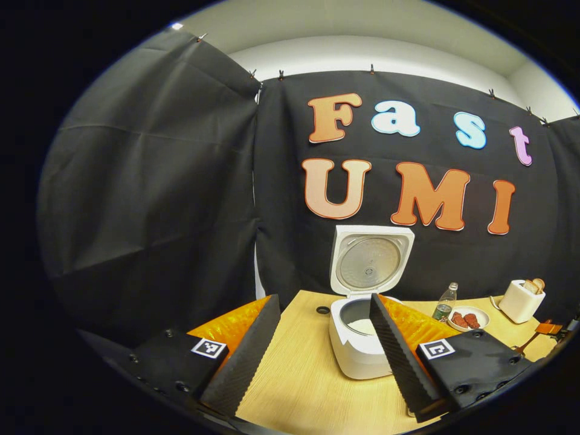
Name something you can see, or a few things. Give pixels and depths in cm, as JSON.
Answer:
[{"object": "rice cooker", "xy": [360, 338], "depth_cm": 29.2}]

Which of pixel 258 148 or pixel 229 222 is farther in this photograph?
pixel 258 148

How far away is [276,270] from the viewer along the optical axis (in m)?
1.068

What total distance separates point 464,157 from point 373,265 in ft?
2.405

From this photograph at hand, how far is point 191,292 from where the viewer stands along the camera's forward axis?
0.658 meters

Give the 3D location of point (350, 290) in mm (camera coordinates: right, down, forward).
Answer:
(176, 252, 525)

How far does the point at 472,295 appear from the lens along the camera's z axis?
57.4 cm

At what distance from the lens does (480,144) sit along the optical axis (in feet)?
1.704

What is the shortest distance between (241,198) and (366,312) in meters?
0.800

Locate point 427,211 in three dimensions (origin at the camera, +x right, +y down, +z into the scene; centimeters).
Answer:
(58.6, -3.4, 67.9)

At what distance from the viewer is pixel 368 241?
1.552 feet

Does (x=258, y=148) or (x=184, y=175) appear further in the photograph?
(x=258, y=148)

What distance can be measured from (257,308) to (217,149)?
82.8cm

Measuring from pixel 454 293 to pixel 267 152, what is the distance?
1101mm

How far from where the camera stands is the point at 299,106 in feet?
2.960

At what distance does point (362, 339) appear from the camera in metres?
0.289

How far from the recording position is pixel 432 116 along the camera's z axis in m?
0.618

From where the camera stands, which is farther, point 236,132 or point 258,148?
point 258,148
